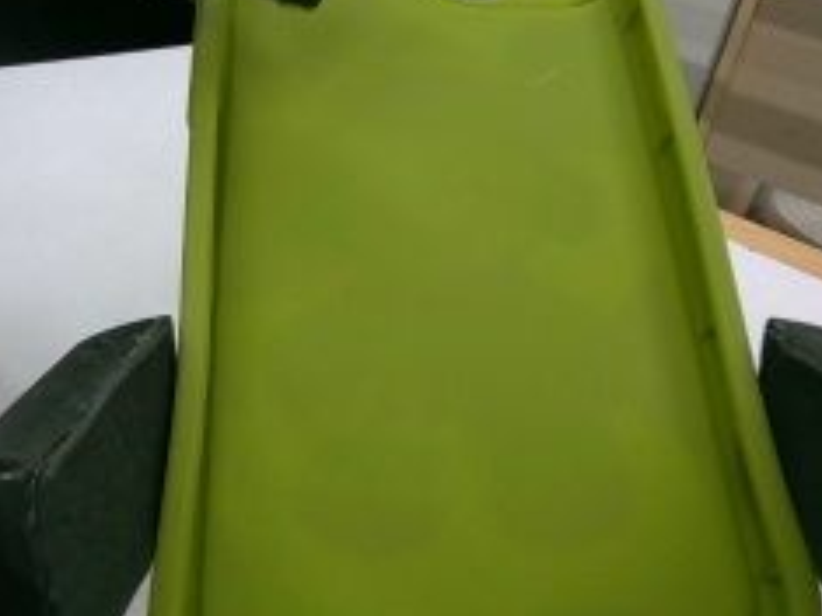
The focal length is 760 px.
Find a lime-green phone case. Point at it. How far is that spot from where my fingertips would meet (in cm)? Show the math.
Where the fingertips would meet: at (456, 371), depth ≈ 11.2 cm
Lime-green phone case: at (484, 547), depth ≈ 8.8 cm
Ahead = object depth - fingertip depth = 8.8 - 11.2 = -2.4 cm
Right of the fingertips ≈ 0.1 cm
Down from the fingertips ≈ 1.9 cm
Total distance = √(ahead² + right² + down²) = √((-2.4)² + 0.1² + 1.9²) = 3.1 cm
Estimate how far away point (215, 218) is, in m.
0.099
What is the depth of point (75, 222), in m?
0.324
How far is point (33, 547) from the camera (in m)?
0.061
